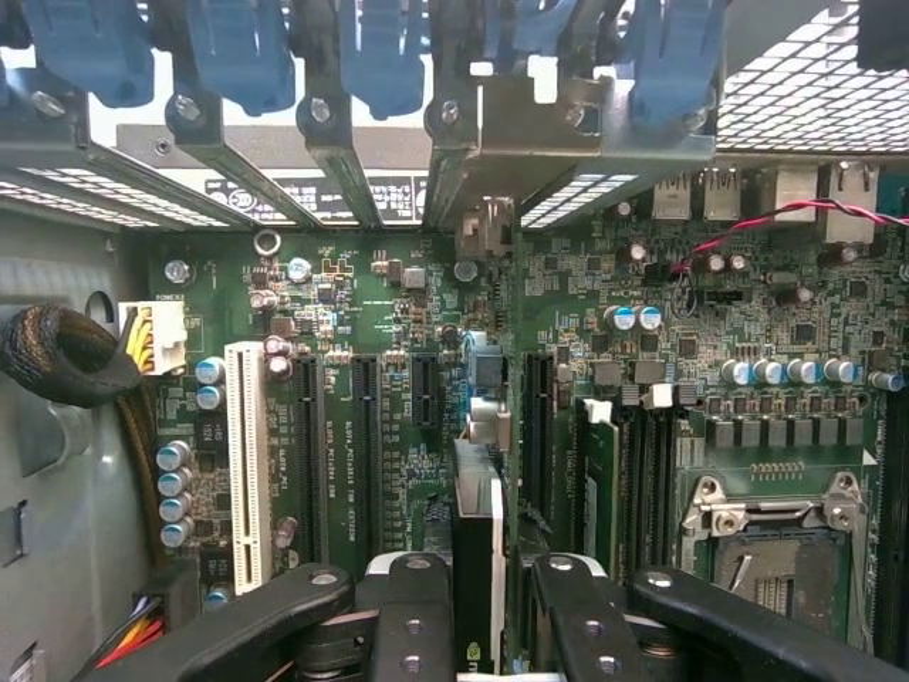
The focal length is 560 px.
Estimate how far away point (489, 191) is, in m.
0.122
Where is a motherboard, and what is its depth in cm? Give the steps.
Location: (565, 391)
Opposite edges: (157, 462), (885, 418)
Size in the image = √((885 - 157)² + (462 - 418)²) = 729 px
Actual size ≈ 27.4 cm
Distance = focal length × actual size / size in the image = 560 × 27.4 / 729 = 21.0 cm
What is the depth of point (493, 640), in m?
0.132
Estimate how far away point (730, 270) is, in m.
0.199
